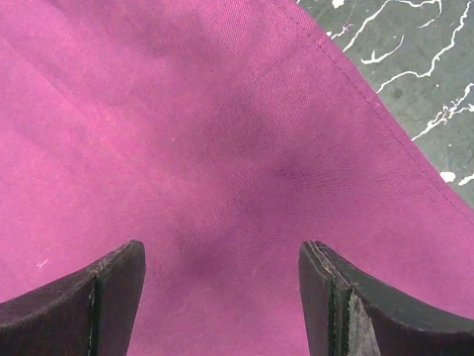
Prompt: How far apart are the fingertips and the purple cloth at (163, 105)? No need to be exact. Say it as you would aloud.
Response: seventy-eight millimetres

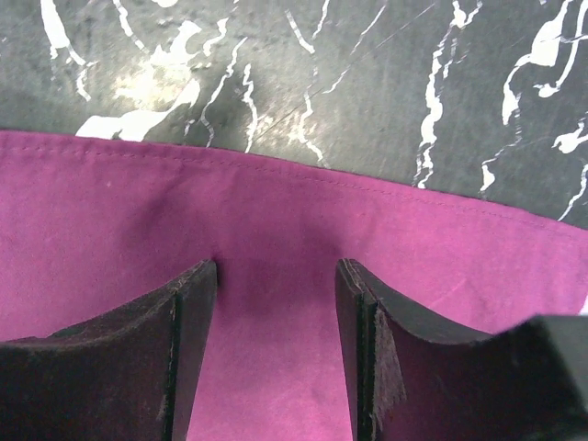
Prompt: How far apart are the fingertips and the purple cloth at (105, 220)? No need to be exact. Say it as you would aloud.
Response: sixty-eight millimetres

